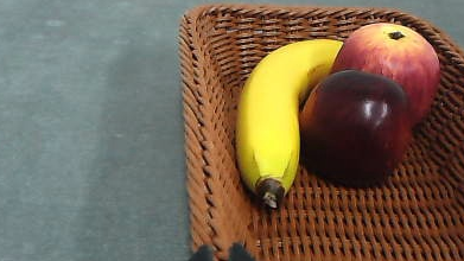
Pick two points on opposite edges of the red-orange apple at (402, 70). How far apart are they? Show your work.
Real size ≈ 6.8 cm
Opposite edges: (350, 35), (436, 94)
Apparent size = √((436 − 350)² + (94 − 35)²) = 104 px
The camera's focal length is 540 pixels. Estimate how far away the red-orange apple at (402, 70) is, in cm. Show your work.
Distance from the camera = focal length × real size / apparent size = 540 × 6.8 / 104 = 35.3 cm
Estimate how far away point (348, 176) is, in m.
0.32
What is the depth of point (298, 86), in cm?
35.6
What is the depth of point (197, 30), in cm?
38.8
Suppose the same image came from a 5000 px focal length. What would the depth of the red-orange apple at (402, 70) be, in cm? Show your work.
Distance from the camera = focal length × real size / apparent size = 5000 × 6.8 / 104 = 326.9 cm
